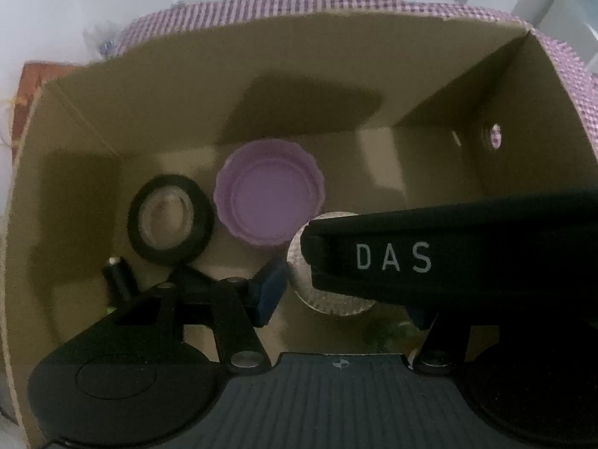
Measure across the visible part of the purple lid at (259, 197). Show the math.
True size ~ 6.8 cm
Edges: (228, 228), (307, 152)
Size in the image = sqrt((307 - 228)**2 + (228 - 152)**2) = 110 px
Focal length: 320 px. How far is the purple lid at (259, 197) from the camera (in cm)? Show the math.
Distance = focal length * true size / size in the image = 320 * 6.8 / 110 = 19.8 cm
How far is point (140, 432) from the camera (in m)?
0.03
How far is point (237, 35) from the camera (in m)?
0.14
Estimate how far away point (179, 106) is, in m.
0.18
